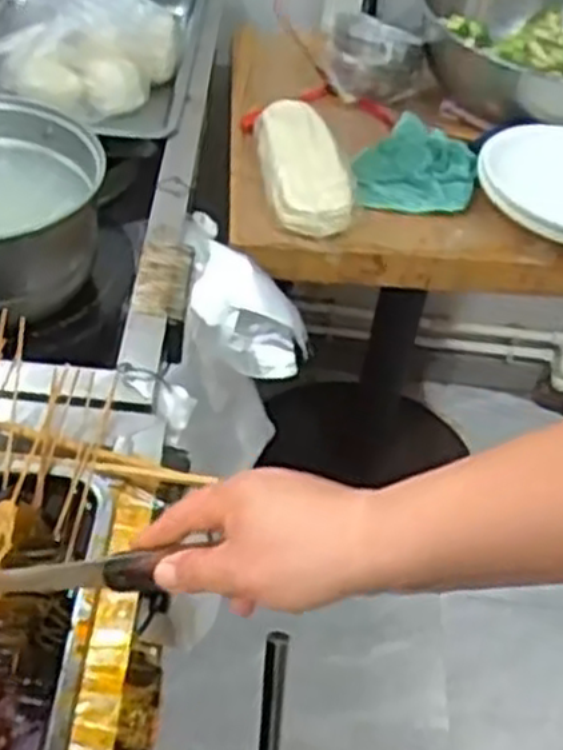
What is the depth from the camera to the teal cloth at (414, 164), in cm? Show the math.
Opposite edges: (352, 164), (476, 164)
True size across the line of sight: about 16.7 cm
Apparent size = 476 - 352 = 124 px
Focal length: about 970 px
Depth = focal length * true size / apparent size = 970 * 16.7 / 124 = 130.6 cm
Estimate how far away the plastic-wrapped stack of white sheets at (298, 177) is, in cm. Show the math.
Opposite edges: (289, 99), (319, 239)
True size across the line of sight: about 18.7 cm
Apparent size = sqrt((319 - 289)^2 + (239 - 99)^2) = 143 px
Depth = focal length * true size / apparent size = 970 * 18.7 / 143 = 126.8 cm
